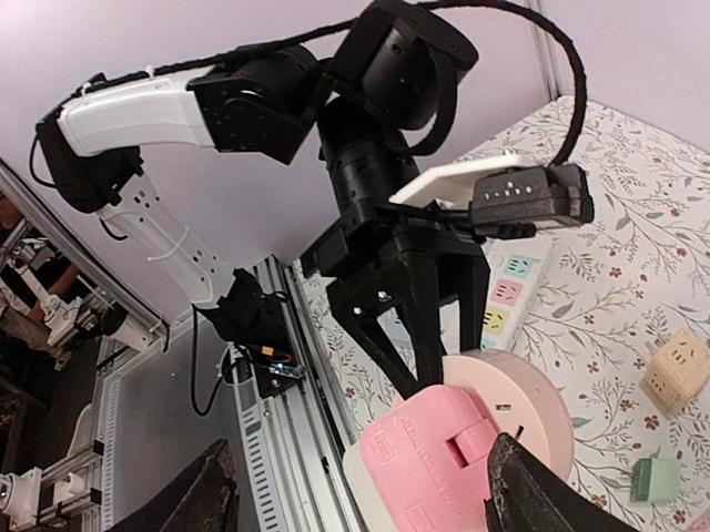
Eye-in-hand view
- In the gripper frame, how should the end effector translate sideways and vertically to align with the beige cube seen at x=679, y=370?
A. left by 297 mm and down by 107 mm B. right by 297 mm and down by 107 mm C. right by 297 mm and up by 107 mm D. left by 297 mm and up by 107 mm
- B.
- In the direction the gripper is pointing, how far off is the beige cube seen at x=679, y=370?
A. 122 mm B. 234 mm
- A.
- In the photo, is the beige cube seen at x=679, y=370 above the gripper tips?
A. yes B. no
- A.
